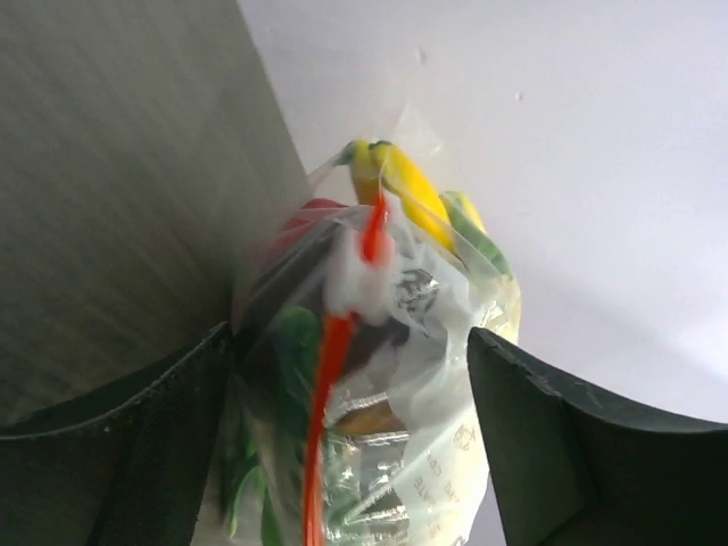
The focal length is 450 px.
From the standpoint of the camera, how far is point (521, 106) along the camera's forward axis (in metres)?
0.33

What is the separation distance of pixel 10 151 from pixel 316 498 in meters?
0.13

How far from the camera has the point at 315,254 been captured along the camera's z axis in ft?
0.47

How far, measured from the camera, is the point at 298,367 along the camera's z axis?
0.13m

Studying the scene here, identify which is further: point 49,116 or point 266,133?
point 266,133

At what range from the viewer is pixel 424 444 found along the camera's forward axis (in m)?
0.14

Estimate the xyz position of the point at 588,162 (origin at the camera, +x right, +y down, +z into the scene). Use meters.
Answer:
(0.186, -0.094, 0.369)

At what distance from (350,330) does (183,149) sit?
13.7 centimetres

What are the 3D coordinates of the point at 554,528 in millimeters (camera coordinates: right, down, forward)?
(35, 47, 82)

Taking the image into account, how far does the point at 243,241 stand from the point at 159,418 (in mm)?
188

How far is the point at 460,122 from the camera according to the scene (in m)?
0.34

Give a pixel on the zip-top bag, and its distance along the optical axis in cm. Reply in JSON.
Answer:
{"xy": [444, 308], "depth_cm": 14.4}

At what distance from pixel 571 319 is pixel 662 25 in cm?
37.6

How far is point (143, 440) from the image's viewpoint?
0.08m

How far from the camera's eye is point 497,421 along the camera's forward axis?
0.11 metres

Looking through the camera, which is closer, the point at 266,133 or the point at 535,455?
the point at 535,455

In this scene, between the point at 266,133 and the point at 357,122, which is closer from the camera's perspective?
the point at 266,133

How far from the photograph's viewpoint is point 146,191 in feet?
0.59
